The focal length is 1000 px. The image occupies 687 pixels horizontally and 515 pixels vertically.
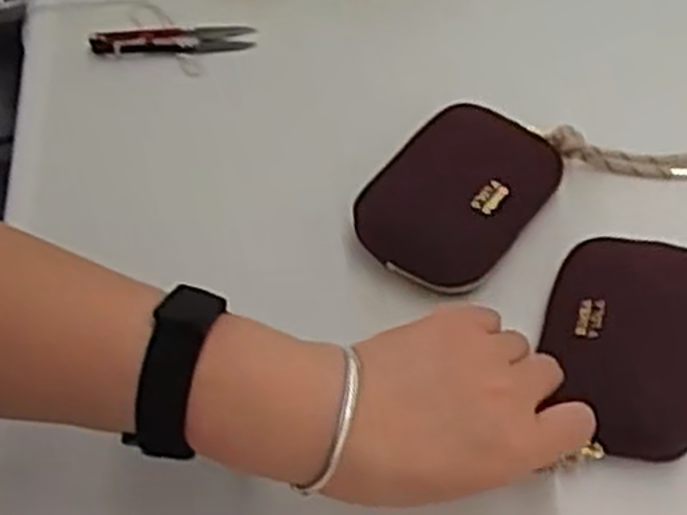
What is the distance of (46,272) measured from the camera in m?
0.408

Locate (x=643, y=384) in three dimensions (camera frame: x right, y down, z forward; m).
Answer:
(0.144, 0.061, 0.474)

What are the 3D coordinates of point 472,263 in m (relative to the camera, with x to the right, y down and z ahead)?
(0.069, 0.003, 0.530)

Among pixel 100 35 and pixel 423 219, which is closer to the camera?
pixel 423 219

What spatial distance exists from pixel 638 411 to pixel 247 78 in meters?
0.328

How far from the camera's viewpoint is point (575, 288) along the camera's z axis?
0.515 m

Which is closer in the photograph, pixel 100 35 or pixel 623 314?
pixel 623 314

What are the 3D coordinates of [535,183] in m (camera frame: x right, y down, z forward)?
(0.107, -0.041, 0.557)

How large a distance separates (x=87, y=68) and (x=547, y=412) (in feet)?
1.333

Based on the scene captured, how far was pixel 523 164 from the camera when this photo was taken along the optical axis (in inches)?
21.90

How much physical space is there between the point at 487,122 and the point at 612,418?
194 millimetres

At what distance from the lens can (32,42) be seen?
27.15 inches

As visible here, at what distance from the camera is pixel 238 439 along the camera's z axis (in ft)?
1.311

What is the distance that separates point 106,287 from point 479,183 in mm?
223

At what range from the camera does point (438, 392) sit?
40.4 centimetres

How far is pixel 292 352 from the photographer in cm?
40.1

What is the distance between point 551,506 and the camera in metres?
0.523

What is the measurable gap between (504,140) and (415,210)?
7.3 cm

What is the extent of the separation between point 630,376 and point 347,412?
0.162 m

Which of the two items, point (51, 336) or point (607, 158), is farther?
point (607, 158)

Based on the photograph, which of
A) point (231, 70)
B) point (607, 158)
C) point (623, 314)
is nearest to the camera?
point (623, 314)

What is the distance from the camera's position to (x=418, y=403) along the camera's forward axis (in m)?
0.400

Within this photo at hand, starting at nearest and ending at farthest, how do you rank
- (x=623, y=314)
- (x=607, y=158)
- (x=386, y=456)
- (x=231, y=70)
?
1. (x=386, y=456)
2. (x=623, y=314)
3. (x=607, y=158)
4. (x=231, y=70)
